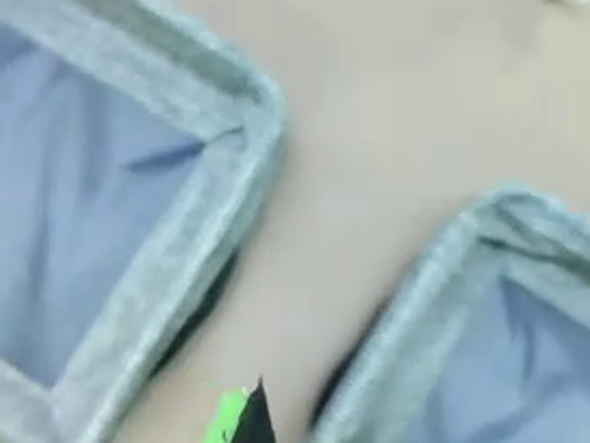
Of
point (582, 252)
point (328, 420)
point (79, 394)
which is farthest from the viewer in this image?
point (79, 394)

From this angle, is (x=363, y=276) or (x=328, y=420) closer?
(x=328, y=420)

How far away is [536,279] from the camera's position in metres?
0.411

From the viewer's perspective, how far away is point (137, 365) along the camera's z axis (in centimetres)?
33.8

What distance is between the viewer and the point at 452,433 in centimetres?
40.2

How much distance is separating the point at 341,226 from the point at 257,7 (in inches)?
5.30

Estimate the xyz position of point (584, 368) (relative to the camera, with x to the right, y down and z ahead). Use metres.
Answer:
(0.156, 0.081, 0.408)

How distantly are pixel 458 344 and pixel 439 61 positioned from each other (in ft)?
0.522

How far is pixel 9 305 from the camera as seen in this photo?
16.12 inches

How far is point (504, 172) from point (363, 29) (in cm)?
11.4

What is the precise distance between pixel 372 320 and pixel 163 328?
12.2cm

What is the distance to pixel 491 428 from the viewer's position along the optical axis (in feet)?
1.321

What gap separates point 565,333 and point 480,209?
10.4cm

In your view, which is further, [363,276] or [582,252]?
[363,276]

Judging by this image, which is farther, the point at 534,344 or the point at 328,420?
the point at 534,344

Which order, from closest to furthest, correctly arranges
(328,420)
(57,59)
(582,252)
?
(328,420) → (582,252) → (57,59)

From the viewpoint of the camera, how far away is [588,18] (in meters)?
0.448

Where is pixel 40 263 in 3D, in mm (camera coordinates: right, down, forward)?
(-137, 23, 414)

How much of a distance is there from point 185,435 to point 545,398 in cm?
19.2

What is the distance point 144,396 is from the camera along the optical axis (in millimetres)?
407

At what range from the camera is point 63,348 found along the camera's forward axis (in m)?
0.406

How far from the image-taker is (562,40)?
44.5cm

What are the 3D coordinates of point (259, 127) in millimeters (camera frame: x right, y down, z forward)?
(-18, -46, 390)
